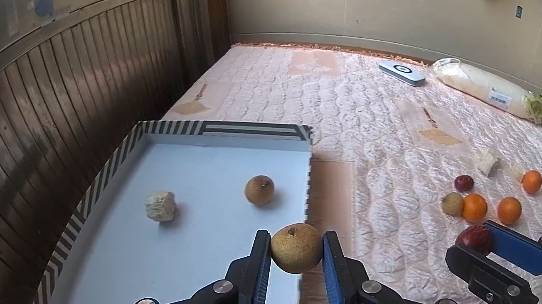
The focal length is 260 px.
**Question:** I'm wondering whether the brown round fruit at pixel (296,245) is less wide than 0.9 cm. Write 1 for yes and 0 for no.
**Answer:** 0

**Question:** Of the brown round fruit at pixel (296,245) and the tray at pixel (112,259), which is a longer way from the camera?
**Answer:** The tray is deeper.

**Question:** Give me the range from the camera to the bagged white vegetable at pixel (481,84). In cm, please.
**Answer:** I'd say 40 cm.

